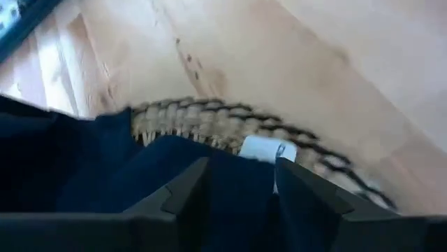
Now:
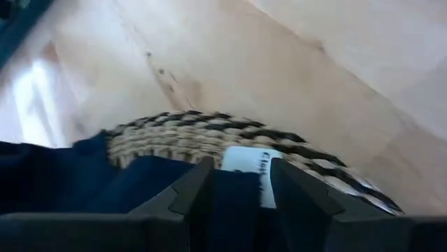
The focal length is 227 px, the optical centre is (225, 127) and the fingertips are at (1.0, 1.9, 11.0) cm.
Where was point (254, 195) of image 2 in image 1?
[268, 183]
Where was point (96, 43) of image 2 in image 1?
[126, 22]
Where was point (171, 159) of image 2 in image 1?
[192, 141]
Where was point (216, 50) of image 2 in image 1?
[244, 45]
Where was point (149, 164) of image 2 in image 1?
[173, 143]
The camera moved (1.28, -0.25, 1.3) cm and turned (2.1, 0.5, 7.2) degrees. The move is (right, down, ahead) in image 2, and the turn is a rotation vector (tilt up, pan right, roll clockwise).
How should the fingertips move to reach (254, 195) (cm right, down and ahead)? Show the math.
Match in image 1: (268, 183)
Lens distortion: small
Corrected for the turn = (268, 183) rotated by (-2.1, -0.5, -7.2) degrees = (274, 186)
Shift in x = 274 - 254 = 20 px
Pixels from centre = 274 - 225 = 49 px
Depth = (focal length * move right - pixels from centre * move ahead) / shift = (227 * 1.28 - 49 * 1.3) / 20 = (290.56 - 63.7) / 20 = 226.86 / 20 = 11.3 cm
Right of the camera = (x - centre x) * depth / focal length = (254 - 225) * 11.3 / 227 = 1.4 cm
Down from the camera = (y - centre y) * depth / focal length = (195 - 127) * 11.3 / 227 = 3.4 cm
From the fingertips = (right, down, depth) - fingertips = (1.4, 3.4, 11.3) - (1.0, 1.9, 11.0) = (0.4, 1.5, 0.3) cm
If I closed now, would that point be between the fingertips? maybe
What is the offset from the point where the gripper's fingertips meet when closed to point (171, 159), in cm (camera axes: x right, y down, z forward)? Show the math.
Match in image 1: (192, 141)
Lens distortion: small
Corrected for the turn = (192, 141) rotated by (-2.1, -0.5, -7.2) degrees = (192, 154)
Shift in x = 192 - 171 = 21 px
Pixels from centre = 192 - 225 = -33 px
Depth = (focal length * move right - pixels from centre * move ahead) / shift = (227 * 1.28 - (-33) * 1.3) / 21 = (290.56 - (-42.9)) / 21 = 333.46 / 21 = 15.9 cm
Right of the camera = (x - centre x) * depth / focal length = (171 - 225) * 15.9 / 227 = -3.8 cm
Down from the camera = (y - centre y) * depth / focal length = (159 - 127) * 15.9 / 227 = 2.2 cm
From the fingertips = (right, down, depth) - fingertips = (-3.8, 2.2, 15.9) - (1.0, 1.9, 11.0) = (-4.8, 0.3, 4.9) cm
If I closed now, would that point be between the fingertips? no
